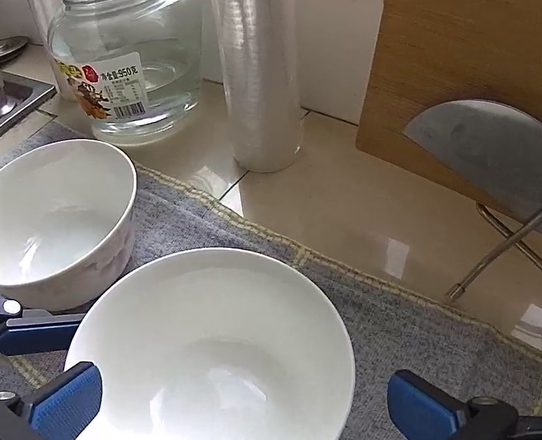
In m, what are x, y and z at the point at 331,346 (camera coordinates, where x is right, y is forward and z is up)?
(0.024, 0.176, -0.048)

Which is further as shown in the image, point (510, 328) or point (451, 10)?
point (510, 328)

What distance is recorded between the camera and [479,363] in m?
0.210

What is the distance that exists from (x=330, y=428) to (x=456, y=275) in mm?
137

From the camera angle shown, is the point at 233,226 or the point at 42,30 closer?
the point at 233,226

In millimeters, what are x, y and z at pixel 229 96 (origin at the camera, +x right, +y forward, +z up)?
(-25, 293, 79)

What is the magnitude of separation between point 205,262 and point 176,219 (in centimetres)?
8.6

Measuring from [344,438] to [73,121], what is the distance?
33.7 cm

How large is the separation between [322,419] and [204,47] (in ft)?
1.016

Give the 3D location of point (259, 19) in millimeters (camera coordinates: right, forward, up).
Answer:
(-5, 242, 110)

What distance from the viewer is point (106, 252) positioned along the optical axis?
0.217 m

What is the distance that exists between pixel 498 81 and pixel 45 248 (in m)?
0.264

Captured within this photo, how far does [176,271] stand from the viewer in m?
0.201

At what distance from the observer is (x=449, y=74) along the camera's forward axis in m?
0.197

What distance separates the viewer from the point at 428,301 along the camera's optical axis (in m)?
0.238

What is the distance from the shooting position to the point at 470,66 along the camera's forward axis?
0.190m

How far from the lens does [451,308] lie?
23.3 centimetres

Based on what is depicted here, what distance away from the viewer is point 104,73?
29.6cm

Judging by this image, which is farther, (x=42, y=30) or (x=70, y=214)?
(x=42, y=30)

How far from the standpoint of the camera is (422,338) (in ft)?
0.730

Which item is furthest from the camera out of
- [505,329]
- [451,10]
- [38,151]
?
[38,151]

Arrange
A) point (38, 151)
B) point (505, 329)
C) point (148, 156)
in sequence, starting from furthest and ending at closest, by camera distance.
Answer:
1. point (148, 156)
2. point (38, 151)
3. point (505, 329)

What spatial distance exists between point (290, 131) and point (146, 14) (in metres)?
0.125
